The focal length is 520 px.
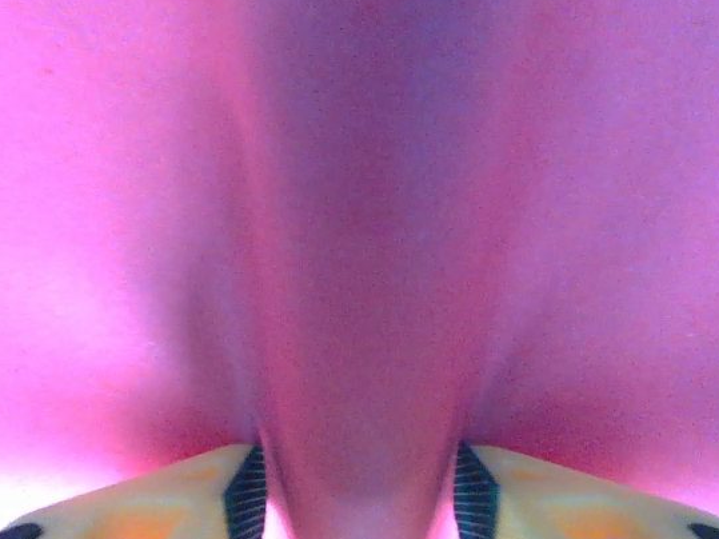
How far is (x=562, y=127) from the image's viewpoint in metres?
0.07

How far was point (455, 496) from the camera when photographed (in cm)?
9.2

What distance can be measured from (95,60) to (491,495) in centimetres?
7.9

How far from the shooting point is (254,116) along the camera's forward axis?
0.231ft

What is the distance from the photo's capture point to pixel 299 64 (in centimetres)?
6.7

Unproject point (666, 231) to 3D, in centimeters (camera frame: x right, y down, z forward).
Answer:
(4.5, -0.6, 7.6)

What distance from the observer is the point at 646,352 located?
8.3cm

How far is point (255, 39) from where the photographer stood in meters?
0.07

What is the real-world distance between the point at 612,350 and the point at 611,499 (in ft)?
0.08

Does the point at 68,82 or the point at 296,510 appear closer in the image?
the point at 68,82

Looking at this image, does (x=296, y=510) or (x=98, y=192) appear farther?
(x=296, y=510)

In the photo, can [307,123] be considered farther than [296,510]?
No

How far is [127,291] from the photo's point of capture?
80 millimetres

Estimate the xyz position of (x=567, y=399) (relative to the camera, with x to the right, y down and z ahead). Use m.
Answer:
(0.035, 0.022, 0.087)

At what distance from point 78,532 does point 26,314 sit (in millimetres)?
38

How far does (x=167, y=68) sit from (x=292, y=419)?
0.06 metres

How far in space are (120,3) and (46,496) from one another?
88mm

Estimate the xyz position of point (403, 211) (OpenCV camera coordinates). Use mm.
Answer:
(6, -8, 75)

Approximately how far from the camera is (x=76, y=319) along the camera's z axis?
0.08 metres

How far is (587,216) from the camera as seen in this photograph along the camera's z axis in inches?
2.95

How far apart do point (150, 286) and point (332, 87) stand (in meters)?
0.04
